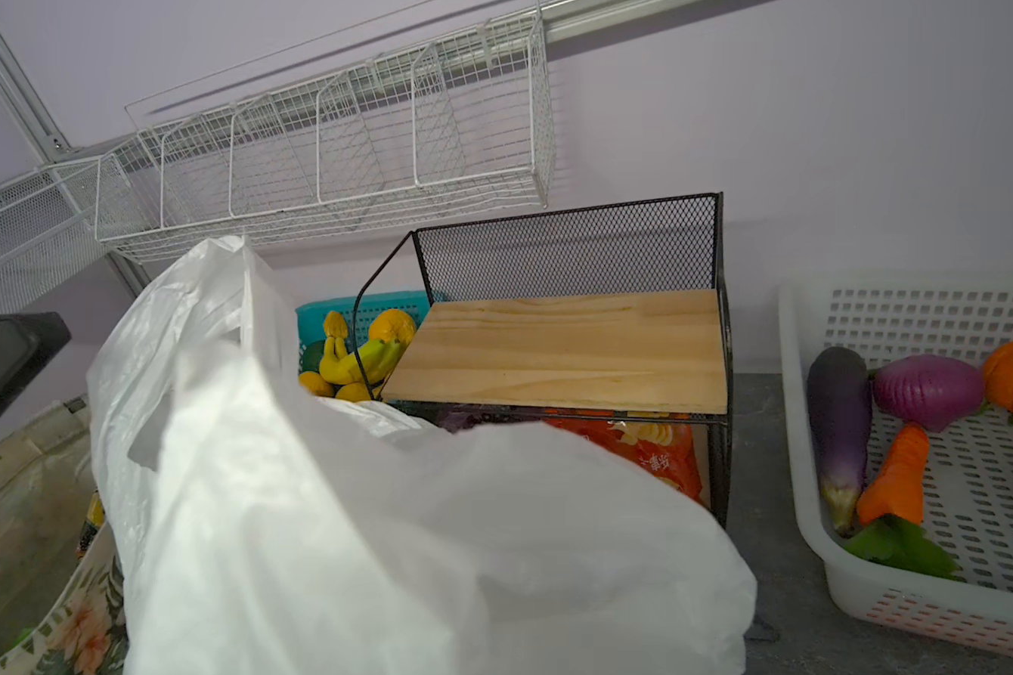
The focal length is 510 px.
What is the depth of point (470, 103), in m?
0.571
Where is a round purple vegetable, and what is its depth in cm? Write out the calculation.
Position in the image: (925, 388)
Opposite edges: (915, 421), (942, 356)
Size in pixels = √((942 − 915)² + (421 − 356)²) = 70 px
Actual size ≈ 6.0 cm
Depth = focal length × actual size / size in pixels = 510 × 6.0 / 70 = 43.7 cm
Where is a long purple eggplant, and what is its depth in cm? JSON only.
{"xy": [840, 388], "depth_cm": 48.8}
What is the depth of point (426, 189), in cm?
46.7
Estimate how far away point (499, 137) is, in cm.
58.4
